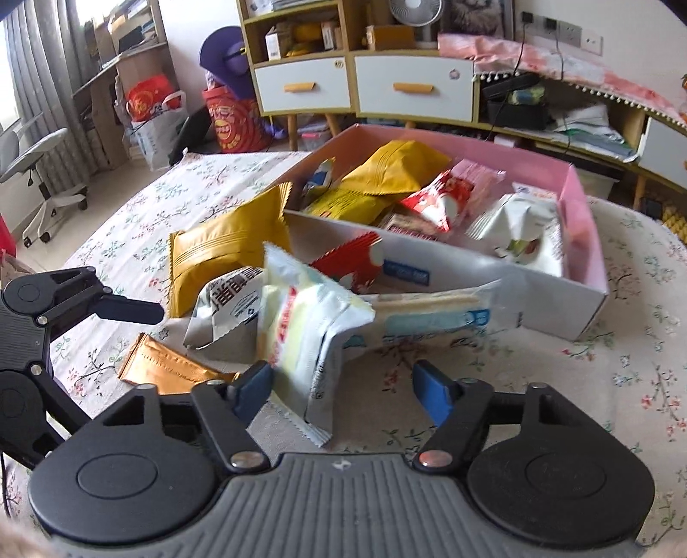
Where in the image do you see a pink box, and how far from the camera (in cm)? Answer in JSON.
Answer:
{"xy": [578, 229], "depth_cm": 20.1}

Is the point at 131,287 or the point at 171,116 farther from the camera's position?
the point at 171,116

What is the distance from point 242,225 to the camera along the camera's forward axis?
189 millimetres

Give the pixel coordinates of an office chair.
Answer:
(38, 171)

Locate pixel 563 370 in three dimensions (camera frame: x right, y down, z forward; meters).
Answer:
(0.134, 0.047, 0.153)

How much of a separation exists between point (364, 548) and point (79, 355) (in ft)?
0.958

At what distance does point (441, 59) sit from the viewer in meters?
0.693

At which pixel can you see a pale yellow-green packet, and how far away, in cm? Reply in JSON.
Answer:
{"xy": [301, 326], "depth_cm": 13.9}

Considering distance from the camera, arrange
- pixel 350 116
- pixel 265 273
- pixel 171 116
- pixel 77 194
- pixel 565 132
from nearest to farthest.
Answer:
pixel 265 273
pixel 565 132
pixel 350 116
pixel 171 116
pixel 77 194

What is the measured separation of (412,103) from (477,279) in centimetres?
88.1

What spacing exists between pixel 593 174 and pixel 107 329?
3.910 feet

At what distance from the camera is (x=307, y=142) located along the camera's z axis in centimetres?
113.6

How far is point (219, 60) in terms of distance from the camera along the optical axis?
3.068 ft

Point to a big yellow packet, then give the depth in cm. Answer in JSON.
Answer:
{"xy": [224, 244], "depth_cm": 18.7}

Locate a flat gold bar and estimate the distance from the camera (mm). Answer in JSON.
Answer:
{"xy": [159, 365], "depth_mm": 183}

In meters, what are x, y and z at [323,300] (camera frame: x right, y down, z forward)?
(-0.007, 0.004, 0.131)

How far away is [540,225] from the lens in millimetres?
176

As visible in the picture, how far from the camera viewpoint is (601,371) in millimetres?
146

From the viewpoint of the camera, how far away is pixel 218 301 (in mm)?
171

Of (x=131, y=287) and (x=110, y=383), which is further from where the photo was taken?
(x=131, y=287)

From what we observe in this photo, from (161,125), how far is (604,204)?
169.9 centimetres

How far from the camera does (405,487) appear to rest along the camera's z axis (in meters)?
0.047
